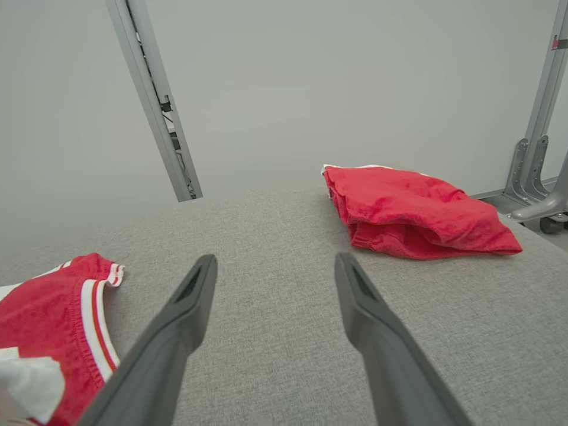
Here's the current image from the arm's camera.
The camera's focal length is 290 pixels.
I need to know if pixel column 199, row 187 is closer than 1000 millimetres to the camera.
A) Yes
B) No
A
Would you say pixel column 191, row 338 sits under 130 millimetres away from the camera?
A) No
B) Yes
B
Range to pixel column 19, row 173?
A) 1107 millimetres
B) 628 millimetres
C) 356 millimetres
B
